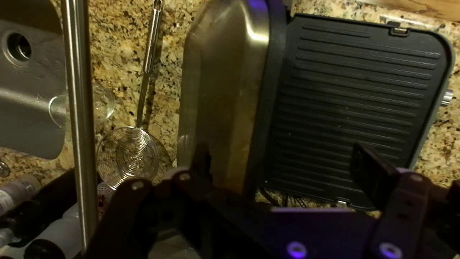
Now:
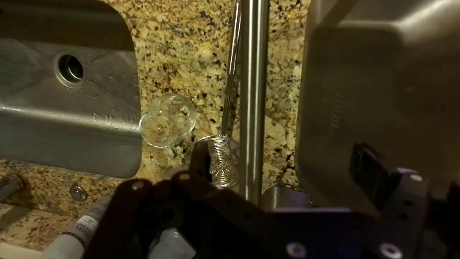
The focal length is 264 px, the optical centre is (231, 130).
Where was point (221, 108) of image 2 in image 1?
[138, 103]
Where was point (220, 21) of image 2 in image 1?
[141, 22]
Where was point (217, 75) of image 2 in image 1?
[136, 71]
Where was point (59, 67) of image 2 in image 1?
[7, 44]
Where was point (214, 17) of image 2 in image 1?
[135, 18]
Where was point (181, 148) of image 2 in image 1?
[101, 136]
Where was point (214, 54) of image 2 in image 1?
[134, 52]
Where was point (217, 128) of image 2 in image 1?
[135, 120]
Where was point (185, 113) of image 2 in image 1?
[106, 103]
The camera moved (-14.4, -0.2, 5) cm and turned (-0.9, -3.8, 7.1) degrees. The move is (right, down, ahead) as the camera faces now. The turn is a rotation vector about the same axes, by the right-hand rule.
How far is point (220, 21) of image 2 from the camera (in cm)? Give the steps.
Match in image 1: (141, 22)
Lens distortion: small
Without the rotation = (141, 22) rotated by (0.9, 3.8, -7.1) degrees = (147, 30)
Shift in x = 147 − 220 = -73 px
Pixels from centre = 147 − 231 = -84 px
Depth = (focal length × move right − pixels from centre × move ahead) ÷ shift = (264 × (-14.4) − (-84) × 5) ÷ (-73) = (-3801.6 − (-420)) ÷ (-73) = -3381.6 ÷ (-73) = 46.3 cm
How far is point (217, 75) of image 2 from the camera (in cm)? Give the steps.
Match in image 1: (136, 71)
Lens distortion: small
Without the rotation = (136, 71) rotated by (0.9, 3.8, -7.1) degrees = (148, 79)
Shift in x = 148 − 217 = -69 px
Pixels from centre = 148 − 231 = -83 px
Depth = (focal length × move right − pixels from centre × move ahead) ÷ shift = (264 × (-14.4) − (-83) × 5) ÷ (-69) = (-3801.6 − (-415)) ÷ (-69) = -3386.6 ÷ (-69) = 49.1 cm
